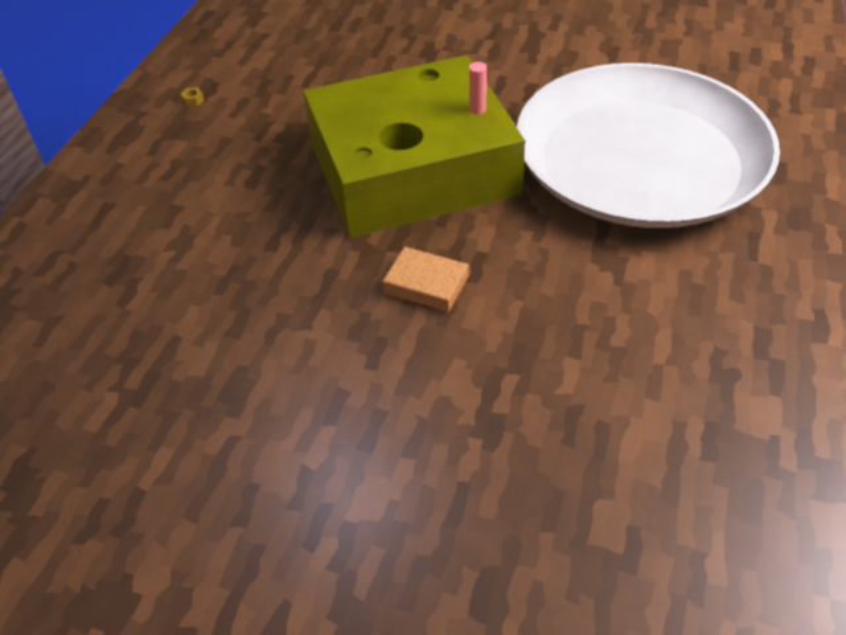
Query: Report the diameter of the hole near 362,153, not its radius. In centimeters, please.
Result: 1.7
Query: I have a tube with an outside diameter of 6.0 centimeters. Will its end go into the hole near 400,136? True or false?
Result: false
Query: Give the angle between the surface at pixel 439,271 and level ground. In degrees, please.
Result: 0
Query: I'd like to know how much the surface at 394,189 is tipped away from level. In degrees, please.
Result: 90
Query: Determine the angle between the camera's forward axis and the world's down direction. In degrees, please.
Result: 42
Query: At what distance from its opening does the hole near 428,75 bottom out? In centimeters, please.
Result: 0.7
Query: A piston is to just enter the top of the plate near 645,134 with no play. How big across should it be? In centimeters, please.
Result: 22.7
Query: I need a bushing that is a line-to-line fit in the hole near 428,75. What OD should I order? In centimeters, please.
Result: 2.1
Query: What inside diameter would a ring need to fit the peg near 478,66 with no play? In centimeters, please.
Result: 1.5
